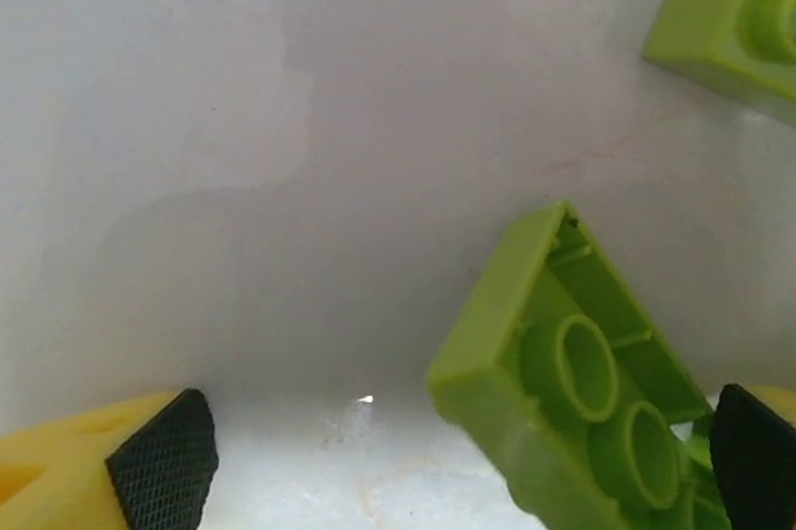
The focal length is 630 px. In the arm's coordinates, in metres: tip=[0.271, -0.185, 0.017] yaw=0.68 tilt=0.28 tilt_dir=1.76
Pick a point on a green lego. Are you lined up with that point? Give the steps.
Green lego: pixel (553, 369)
Spot straight below the gripper: (459, 413)
Gap right in the picture ≈ 0.008 m
Gap up in the picture ≈ 0.019 m
Picture right, in the arm's axes = (cos(yaw), sin(yaw)) = (cos(0.68), sin(0.68)) = (0.778, 0.629)
Picture up, in the arm's axes = (-sin(yaw), cos(yaw)) = (-0.629, 0.778)
Move = gap right * picture right + gap up * picture up = 0.008 * (0.778, 0.629) + 0.019 * (-0.629, 0.778) = (-0.006, 0.020) m
Target = tip + move = (0.271, -0.185) + (-0.006, 0.020) = (0.265, -0.165) m
Length of the move = sqrt((-0.006)^2 + 0.020^2) = 0.021 m
Lined up (within 0.02 m)? 0.021 >= 0.02, so no
